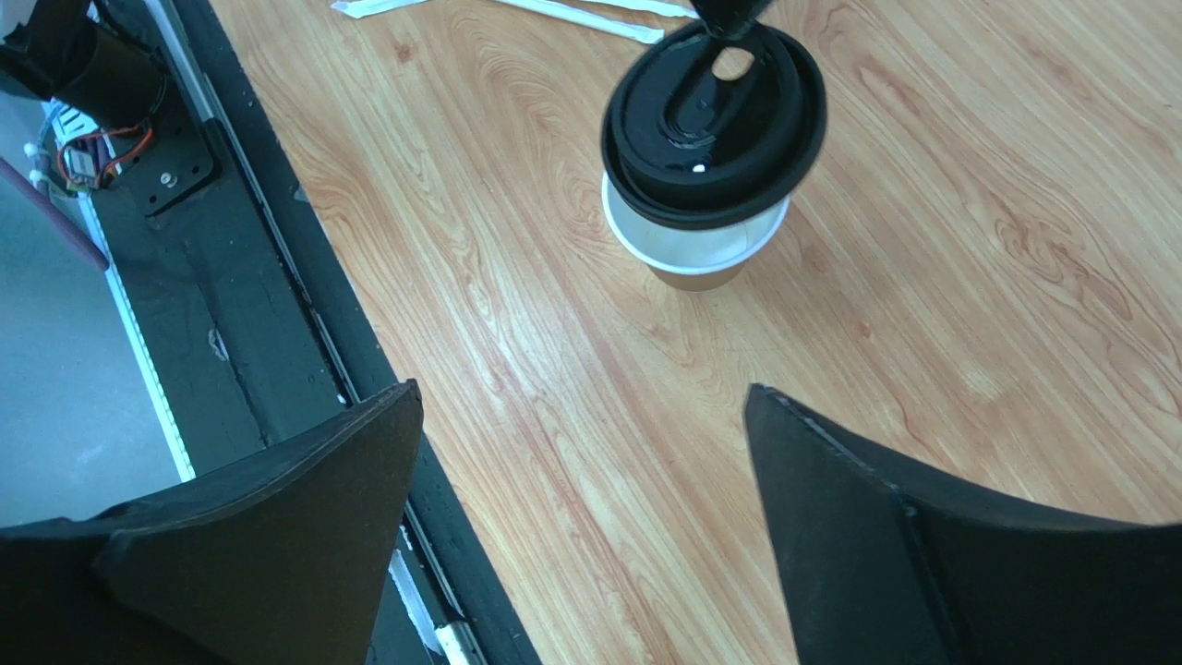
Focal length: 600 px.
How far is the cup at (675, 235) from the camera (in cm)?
27.8
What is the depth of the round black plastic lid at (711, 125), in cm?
22.7
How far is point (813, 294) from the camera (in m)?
0.352
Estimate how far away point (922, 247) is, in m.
0.345
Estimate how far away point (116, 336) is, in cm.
43.8
